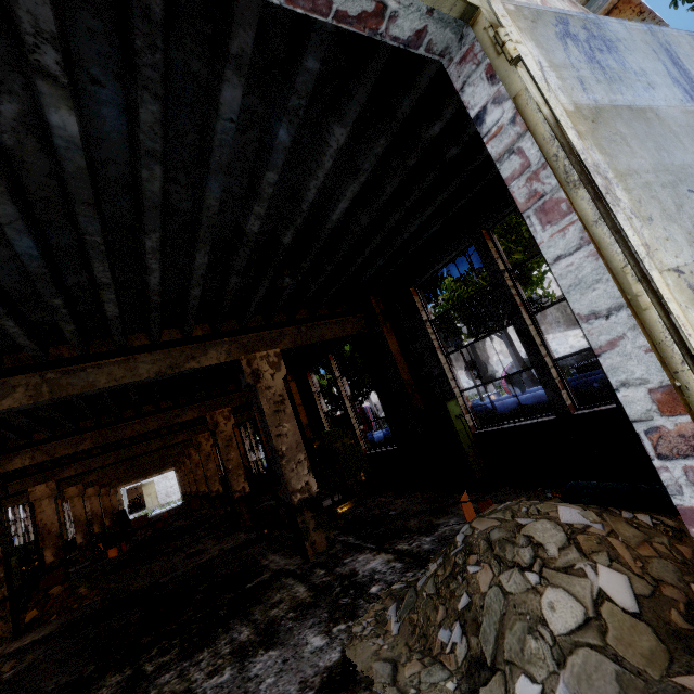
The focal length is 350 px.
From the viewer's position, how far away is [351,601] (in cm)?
426

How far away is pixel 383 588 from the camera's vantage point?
4.29 meters

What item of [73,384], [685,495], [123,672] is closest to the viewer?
[685,495]

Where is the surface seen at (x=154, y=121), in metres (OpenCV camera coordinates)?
(-1.39, -1.62, 2.50)

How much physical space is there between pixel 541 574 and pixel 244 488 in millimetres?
10444

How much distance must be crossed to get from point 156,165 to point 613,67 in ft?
10.6

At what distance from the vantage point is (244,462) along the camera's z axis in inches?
904

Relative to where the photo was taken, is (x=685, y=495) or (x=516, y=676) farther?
(x=516, y=676)

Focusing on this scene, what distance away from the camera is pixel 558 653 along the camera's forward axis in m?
2.27

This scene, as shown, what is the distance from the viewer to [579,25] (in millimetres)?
2078

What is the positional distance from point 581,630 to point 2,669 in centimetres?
964

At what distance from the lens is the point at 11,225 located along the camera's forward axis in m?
2.89

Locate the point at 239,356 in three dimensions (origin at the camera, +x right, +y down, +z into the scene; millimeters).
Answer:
(-2150, 184, 6914)

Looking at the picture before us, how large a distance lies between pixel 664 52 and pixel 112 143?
4016 millimetres

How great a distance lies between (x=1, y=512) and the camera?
9062mm

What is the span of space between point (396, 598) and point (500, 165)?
4.38 m

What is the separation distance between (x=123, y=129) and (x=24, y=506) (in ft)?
92.5

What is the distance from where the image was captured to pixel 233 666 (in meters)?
3.82

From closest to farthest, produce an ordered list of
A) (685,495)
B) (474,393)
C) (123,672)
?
(685,495) → (123,672) → (474,393)

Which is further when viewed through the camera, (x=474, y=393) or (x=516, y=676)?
(x=474, y=393)

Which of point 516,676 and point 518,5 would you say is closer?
point 518,5

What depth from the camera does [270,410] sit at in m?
6.69

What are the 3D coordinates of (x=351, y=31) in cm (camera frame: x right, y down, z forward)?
(4, -232, 256)
